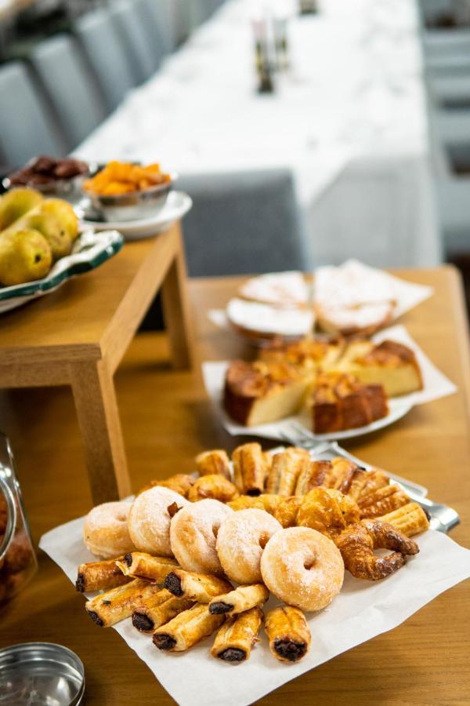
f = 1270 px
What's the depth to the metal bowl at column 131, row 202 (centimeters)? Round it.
174 cm.
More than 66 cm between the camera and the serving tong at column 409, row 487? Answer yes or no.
Yes.
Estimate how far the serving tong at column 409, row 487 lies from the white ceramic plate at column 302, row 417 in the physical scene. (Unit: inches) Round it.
11 in.
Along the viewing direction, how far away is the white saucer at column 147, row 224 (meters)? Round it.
1.72 m.
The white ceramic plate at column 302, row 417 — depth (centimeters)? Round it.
173 cm.
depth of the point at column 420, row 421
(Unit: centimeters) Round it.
171 cm.
